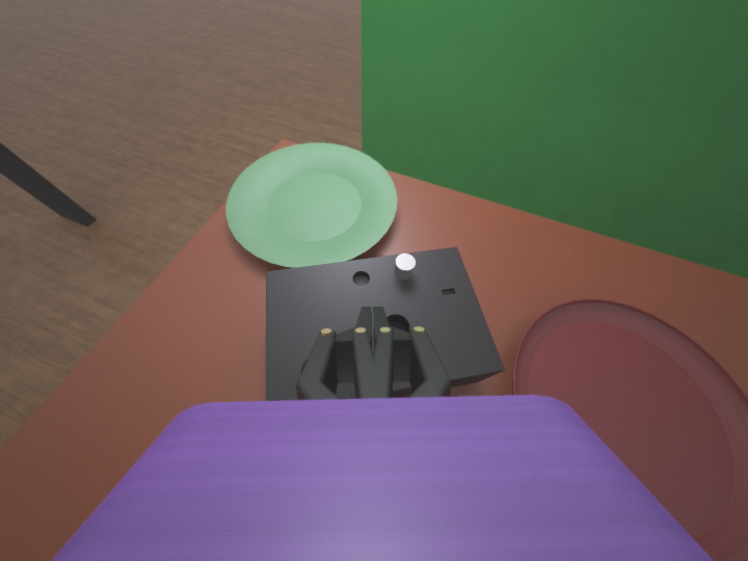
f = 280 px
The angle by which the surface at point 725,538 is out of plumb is 67 degrees.
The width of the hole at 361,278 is 0.5in.
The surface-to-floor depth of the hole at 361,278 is 0.3in.
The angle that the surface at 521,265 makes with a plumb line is 90 degrees.
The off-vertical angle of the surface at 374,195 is 73 degrees.
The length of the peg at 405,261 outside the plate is 0.6in.
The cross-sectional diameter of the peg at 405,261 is 0.6in.
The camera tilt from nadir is 29 degrees.
